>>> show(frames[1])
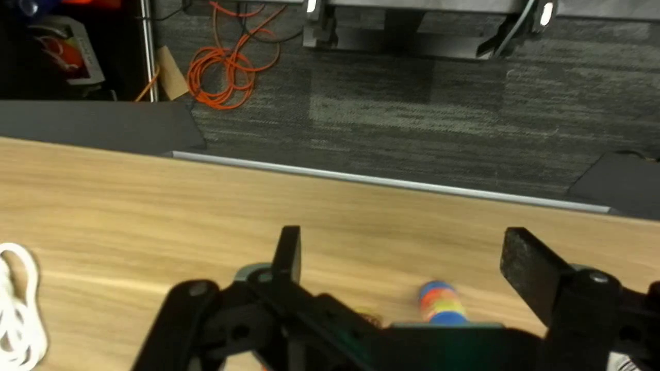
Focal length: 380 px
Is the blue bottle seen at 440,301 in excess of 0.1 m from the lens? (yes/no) Yes.
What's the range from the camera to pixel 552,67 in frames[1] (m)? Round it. 1.27
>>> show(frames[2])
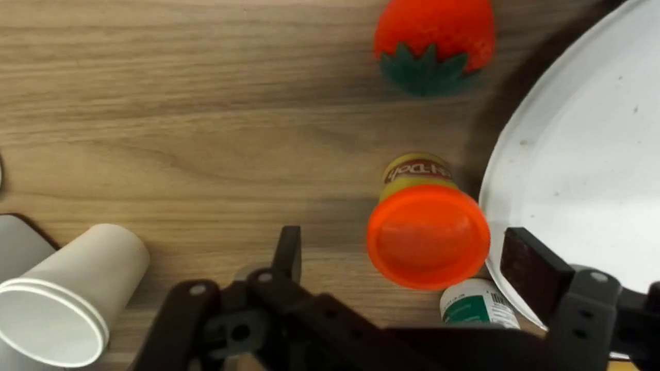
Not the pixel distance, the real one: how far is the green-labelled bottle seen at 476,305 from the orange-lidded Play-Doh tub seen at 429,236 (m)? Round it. 0.09
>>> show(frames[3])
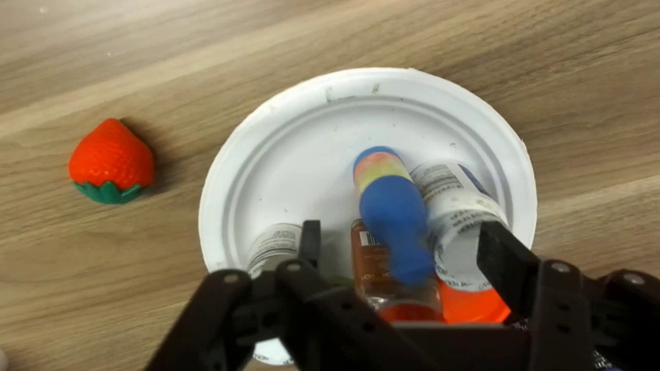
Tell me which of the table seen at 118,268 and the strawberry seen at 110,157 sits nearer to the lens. strawberry
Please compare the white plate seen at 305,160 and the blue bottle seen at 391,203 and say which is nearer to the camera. blue bottle
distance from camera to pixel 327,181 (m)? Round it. 0.25
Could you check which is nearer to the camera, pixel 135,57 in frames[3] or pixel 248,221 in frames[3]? pixel 135,57 in frames[3]
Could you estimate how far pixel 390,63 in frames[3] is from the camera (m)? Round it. 0.22
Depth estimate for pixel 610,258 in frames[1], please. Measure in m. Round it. 0.30
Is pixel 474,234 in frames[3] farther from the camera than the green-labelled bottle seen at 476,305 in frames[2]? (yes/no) No.
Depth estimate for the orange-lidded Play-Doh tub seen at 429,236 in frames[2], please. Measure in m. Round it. 0.15
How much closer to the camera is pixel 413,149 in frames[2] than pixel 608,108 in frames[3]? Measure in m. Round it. 0.04
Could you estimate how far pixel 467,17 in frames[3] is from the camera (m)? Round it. 0.21
